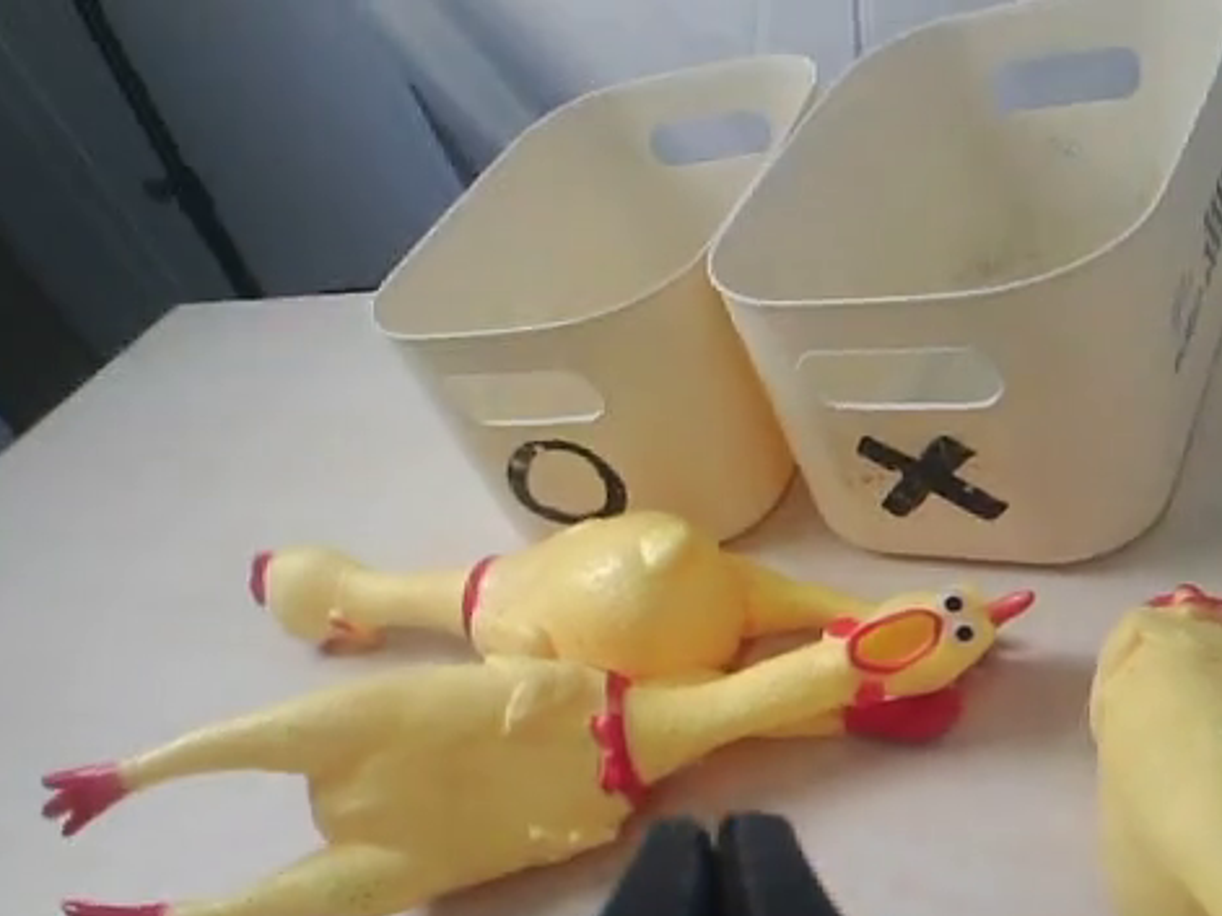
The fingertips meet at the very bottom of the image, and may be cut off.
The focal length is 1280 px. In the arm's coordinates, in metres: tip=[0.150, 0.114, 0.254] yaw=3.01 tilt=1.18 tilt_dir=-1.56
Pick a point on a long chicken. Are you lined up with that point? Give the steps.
Long chicken: at (444, 764)
Going straight down, the gripper lands: below the picture
Offset right in the picture ≈ -0.179 m
Offset up in the picture ≈ 0.224 m
Picture right, in the arm's axes = (cos(yaw), sin(yaw)) = (cos(3.01), sin(3.01)) = (-0.991, 0.131)
Picture up, in the arm's axes = (-sin(yaw), cos(yaw)) = (-0.131, -0.991)
Move = offset right × picture right + offset up × picture up = -0.179 × (-0.991, 0.131) + 0.224 × (-0.131, -0.991) = (0.148, -0.245) m
Target = tip + move = (0.150, 0.114) + (0.148, -0.245) = (0.298, -0.131) m
Length of the move = √(0.148² + (-0.245)²) = 0.286 m
Lined up (within 0.02 m)? 0.286 ≥ 0.02, so no
